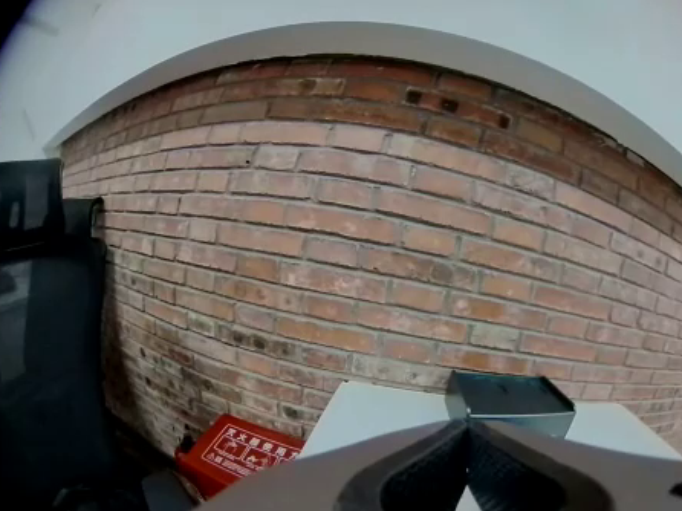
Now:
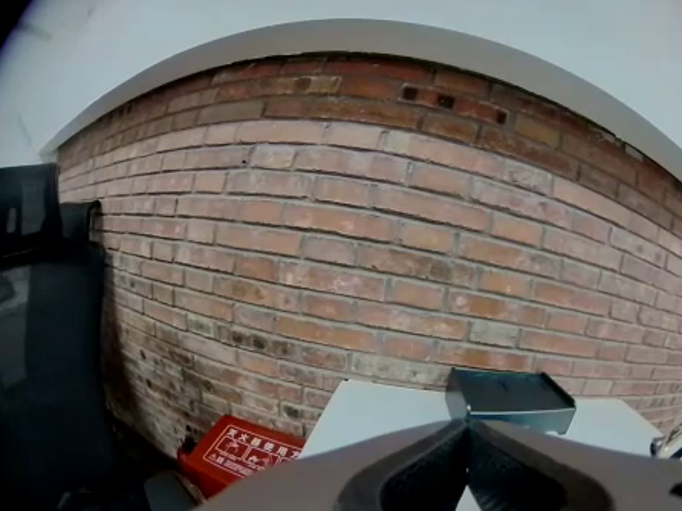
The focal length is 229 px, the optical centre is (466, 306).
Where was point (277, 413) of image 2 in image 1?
[276, 414]
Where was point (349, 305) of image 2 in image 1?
[350, 306]
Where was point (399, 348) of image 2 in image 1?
[400, 350]
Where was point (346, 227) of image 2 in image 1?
[348, 228]
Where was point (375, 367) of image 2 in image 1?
[375, 369]
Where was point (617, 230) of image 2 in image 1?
[617, 235]
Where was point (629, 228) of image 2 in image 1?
[630, 233]
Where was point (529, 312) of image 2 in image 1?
[530, 316]
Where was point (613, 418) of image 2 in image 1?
[613, 422]
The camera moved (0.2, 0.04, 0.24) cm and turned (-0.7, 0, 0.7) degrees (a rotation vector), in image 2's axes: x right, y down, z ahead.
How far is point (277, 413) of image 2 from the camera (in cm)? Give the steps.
Match in image 1: (276, 414)
Lens distortion: too large to triangulate
Estimated depth ≈ 47.3 cm
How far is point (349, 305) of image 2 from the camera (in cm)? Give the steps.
Match in image 1: (350, 306)
Lens distortion: too large to triangulate
Estimated depth ≈ 44.8 cm
